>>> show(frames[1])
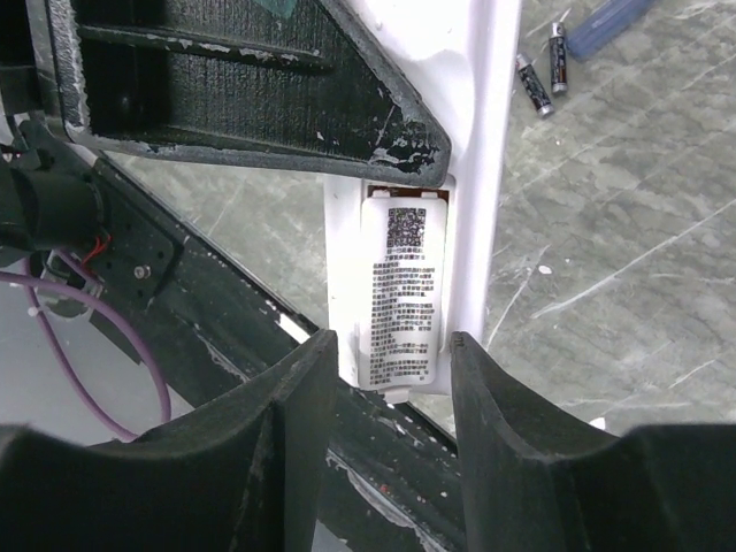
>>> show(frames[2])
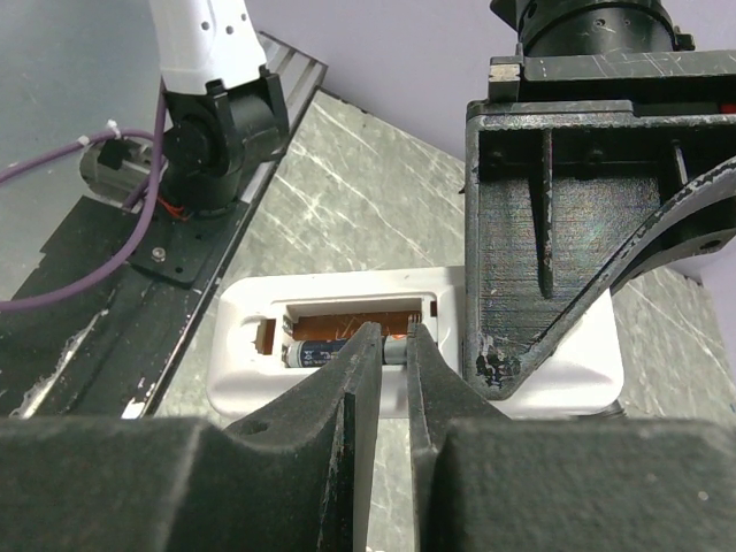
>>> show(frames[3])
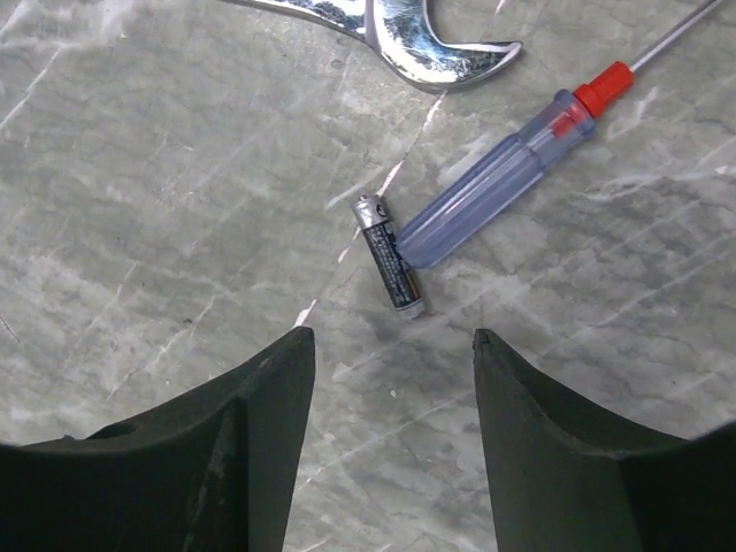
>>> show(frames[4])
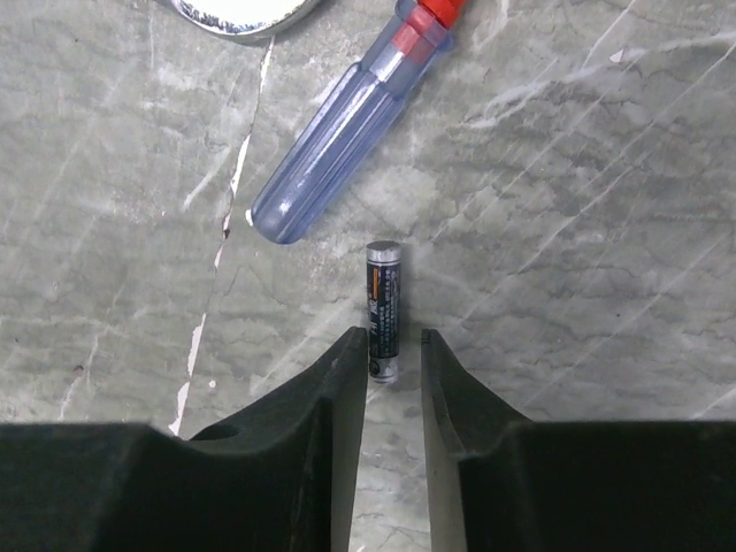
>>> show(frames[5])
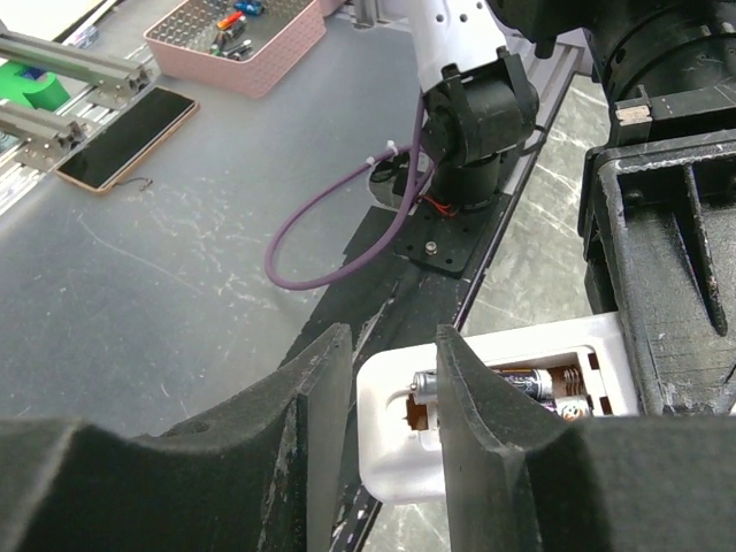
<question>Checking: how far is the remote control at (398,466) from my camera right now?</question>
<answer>Around 14.9 cm.</answer>
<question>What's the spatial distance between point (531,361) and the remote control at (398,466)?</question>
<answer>Around 5.1 cm.</answer>
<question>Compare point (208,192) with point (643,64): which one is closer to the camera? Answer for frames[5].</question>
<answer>Point (643,64).</answer>
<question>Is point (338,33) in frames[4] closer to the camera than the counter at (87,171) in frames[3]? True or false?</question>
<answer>True.</answer>
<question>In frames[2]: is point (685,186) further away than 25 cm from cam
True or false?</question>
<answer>False.</answer>
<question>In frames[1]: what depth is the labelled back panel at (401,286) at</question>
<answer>Around 14.0 cm.</answer>
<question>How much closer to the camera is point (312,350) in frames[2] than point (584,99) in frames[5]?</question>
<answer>41.3 cm.</answer>
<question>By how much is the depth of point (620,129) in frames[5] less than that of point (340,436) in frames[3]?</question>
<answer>5.1 cm.</answer>
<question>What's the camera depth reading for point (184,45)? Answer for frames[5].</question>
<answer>Around 71.8 cm.</answer>
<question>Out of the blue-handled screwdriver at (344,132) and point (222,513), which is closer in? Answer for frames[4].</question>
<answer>Point (222,513).</answer>
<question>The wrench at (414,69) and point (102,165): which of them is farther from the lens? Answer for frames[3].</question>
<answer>Point (102,165).</answer>
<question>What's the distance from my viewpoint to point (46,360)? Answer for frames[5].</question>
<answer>Around 46.0 cm.</answer>
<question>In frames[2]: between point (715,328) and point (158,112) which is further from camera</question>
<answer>Point (715,328).</answer>
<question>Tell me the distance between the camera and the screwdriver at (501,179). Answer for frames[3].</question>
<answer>Around 14.6 cm.</answer>
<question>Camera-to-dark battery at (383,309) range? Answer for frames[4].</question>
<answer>Around 14.4 cm.</answer>
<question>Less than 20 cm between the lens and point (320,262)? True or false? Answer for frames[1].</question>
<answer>False.</answer>
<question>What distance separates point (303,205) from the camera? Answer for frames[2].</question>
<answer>Around 54.9 cm.</answer>
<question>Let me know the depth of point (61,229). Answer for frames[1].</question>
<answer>Around 40.6 cm.</answer>
